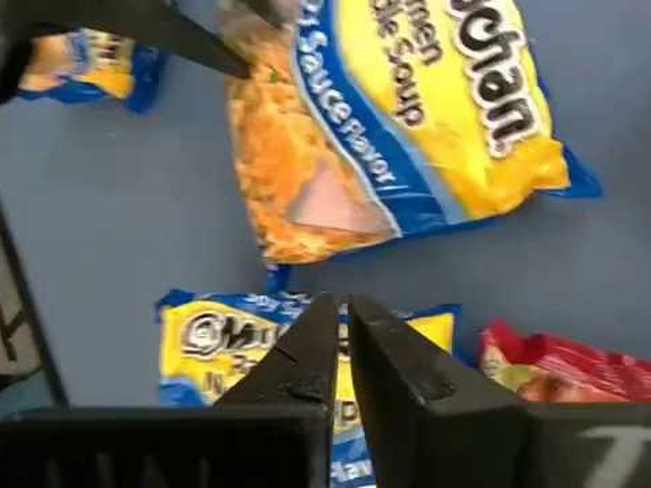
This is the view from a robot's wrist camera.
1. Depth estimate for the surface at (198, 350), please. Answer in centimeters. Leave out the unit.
17.3
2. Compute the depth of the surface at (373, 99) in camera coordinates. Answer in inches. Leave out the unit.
5.4
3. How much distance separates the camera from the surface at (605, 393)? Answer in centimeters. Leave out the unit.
11.5
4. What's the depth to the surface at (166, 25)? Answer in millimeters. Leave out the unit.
148
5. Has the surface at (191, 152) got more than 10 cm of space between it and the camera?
Yes.
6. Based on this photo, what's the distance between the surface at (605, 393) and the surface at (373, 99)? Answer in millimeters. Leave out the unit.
103
